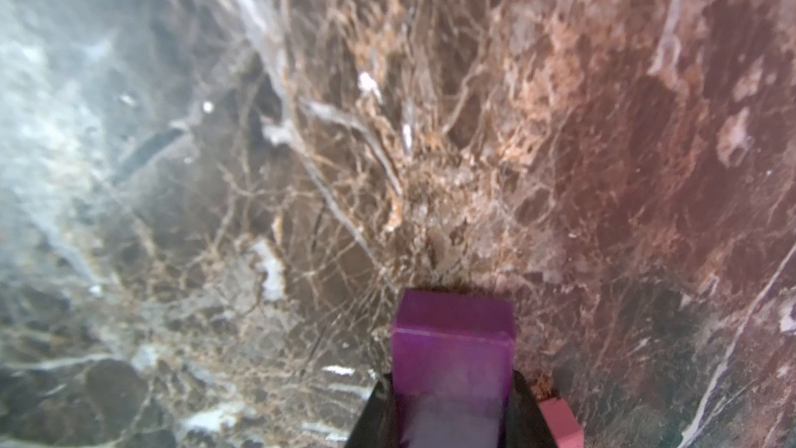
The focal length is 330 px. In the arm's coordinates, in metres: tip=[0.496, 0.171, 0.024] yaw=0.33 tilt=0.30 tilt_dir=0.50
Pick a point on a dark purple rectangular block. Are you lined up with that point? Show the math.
Dark purple rectangular block: at (452, 340)
Spot straight below the gripper: (447, 387)
Offset right in the image ≈ -0.002 m
Offset up in the image ≈ 0.027 m
Image right, in the arm's axes = (cos(yaw), sin(yaw)) = (cos(0.33), sin(0.33)) = (0.946, 0.324)
Image up, in the arm's axes = (-sin(yaw), cos(yaw)) = (-0.324, 0.946)
Move = offset right × image right + offset up × image up = -0.002 × (0.946, 0.324) + 0.027 × (-0.324, 0.946) = (-0.011, 0.025) m
New position = tip + move = (0.496, 0.171) + (-0.011, 0.025) = (0.485, 0.196) m
Distance to move = √((-0.011)² + 0.025²) = 0.027 m
Lined up (within 0.02 m)? 0.027 ≥ 0.02, so no
